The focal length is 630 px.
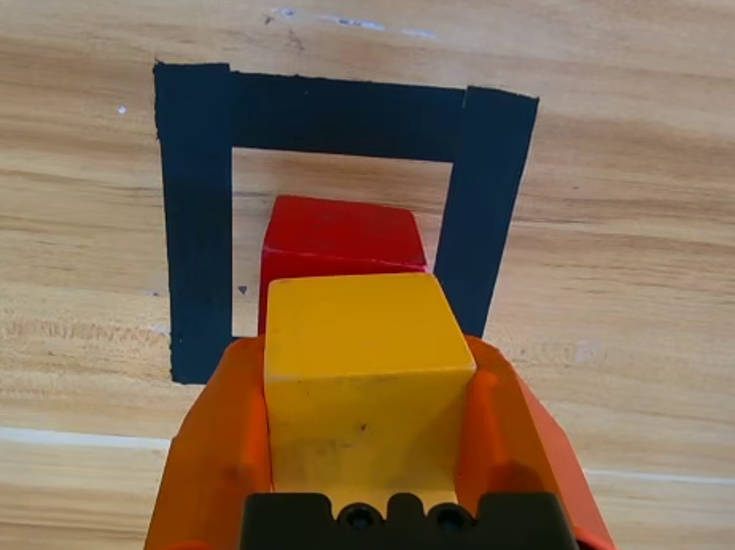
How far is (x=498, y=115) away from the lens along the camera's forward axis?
6.86 inches

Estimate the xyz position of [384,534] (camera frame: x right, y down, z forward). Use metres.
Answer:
(0.002, 0.032, 0.074)

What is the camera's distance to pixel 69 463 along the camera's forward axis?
0.224 meters

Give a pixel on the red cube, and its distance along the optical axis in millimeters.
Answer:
[342, 236], 161 millimeters

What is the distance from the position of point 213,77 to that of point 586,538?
14.0cm

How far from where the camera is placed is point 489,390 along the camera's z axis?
0.388 ft

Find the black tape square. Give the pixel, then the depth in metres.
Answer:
(194, 232), 0.186 metres

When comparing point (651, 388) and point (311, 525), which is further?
point (651, 388)

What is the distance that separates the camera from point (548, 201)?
18.6 centimetres

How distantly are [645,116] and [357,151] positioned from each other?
0.079 meters

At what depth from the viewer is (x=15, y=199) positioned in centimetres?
17.9

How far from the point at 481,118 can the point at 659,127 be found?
0.049 meters

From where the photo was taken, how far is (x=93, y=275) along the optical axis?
7.52 inches

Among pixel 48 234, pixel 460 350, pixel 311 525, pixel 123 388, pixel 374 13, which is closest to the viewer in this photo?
pixel 311 525

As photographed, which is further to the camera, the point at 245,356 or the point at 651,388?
the point at 651,388

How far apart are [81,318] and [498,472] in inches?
5.94

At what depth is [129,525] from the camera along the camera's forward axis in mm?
240

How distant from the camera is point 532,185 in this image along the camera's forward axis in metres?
0.183

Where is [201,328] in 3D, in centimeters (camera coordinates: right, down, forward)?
(-5.4, 1.7, 20.0)
